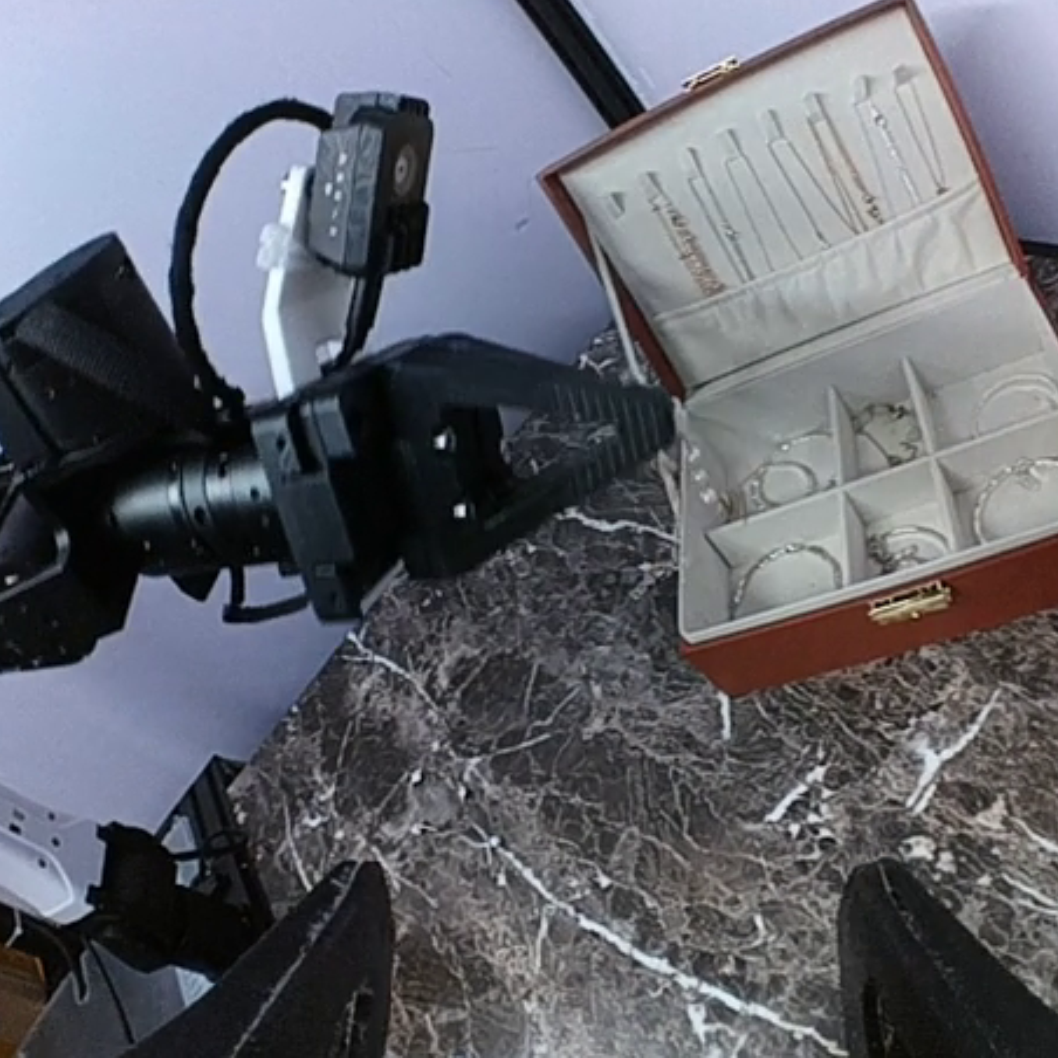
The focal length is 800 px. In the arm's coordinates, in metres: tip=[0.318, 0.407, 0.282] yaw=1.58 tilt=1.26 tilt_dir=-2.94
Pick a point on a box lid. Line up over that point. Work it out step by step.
Box lid: pixel (808, 193)
Where the gripper would land: (960, 1016)
Gap right in the picture ≈ 0.051 m (measured parallel to the ground, though from here the point appears left of the landing spot)
Gap up in the picture ≈ 0.390 m
Picture right, in the arm's axes = (cos(yaw), sin(yaw)) = (cos(1.58), sin(1.58)) = (-0.009, 1.000)
Picture up, in the arm's axes = (-sin(yaw), cos(yaw)) = (-1.000, -0.009)
Move = gap right × picture right + gap up × picture up = 0.051 × (-0.009, 1.000) + 0.390 × (-1.000, -0.009) = (-0.390, 0.047) m
New position = tip + move = (0.318, 0.407) + (-0.390, 0.047) = (-0.072, 0.454) m
Length of the move = √((-0.390)² + 0.047²) = 0.393 m
Lined up before the move (within 0.02 m)? 0.393 ≥ 0.02, so no
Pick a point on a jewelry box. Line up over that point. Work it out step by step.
Jewelry box: pixel (902, 473)
Where the gripper would land: (960, 1016)
Gap right in the picture ≈ 0.035 m (measured parallel to the ground, though from here the point appears left of the landing spot)
Gap up in the picture ≈ 0.263 m
Picture right, in the arm's axes = (cos(yaw), sin(yaw)) = (cos(1.58), sin(1.58)) = (-0.009, 1.000)
Picture up, in the arm's axes = (-sin(yaw), cos(yaw)) = (-1.000, -0.009)
Move = gap right × picture right + gap up × picture up = 0.035 × (-0.009, 1.000) + 0.263 × (-1.000, -0.009) = (-0.263, 0.033) m
New position = tip + move = (0.318, 0.407) + (-0.263, 0.033) = (0.055, 0.440) m
Length of the move = √((-0.263)² + 0.033²) = 0.265 m
Lined up before the move (within 0.02 m)? 0.265 ≥ 0.02, so no
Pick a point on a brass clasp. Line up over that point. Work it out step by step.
Brass clasp: pixel (928, 600)
Where the gripper would land: (960, 1016)
Gap right in the picture ≈ 0.030 m (measured parallel to the ground, though from here the point appears left of the landing spot)
Gap up in the picture ≈ 0.174 m
Picture right, in the arm's axes = (cos(yaw), sin(yaw)) = (cos(1.58), sin(1.58)) = (-0.009, 1.000)
Picture up, in the arm's axes = (-sin(yaw), cos(yaw)) = (-1.000, -0.009)
Move = gap right × picture right + gap up × picture up = 0.030 × (-0.009, 1.000) + 0.174 × (-1.000, -0.009) = (-0.174, 0.028) m
New position = tip + move = (0.318, 0.407) + (-0.174, 0.028) = (0.144, 0.435) m
Length of the move = √((-0.174)² + 0.028²) = 0.176 m
Lined up before the move (within 0.02 m)? 0.176 ≥ 0.02, so no
